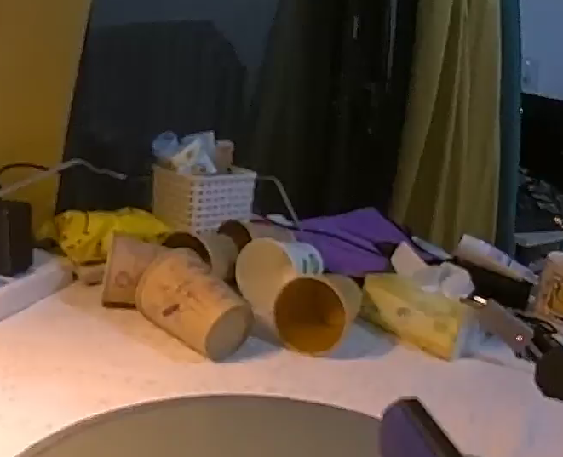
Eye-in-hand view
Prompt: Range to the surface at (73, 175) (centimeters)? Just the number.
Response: 58.0

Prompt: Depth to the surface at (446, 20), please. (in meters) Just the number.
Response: 1.149

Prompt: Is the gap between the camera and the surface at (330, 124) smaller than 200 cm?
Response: yep

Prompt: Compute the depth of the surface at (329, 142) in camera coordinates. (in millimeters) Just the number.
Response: 1286

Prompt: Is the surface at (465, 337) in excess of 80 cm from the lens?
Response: nope

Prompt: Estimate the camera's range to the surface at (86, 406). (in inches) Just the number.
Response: 12.6

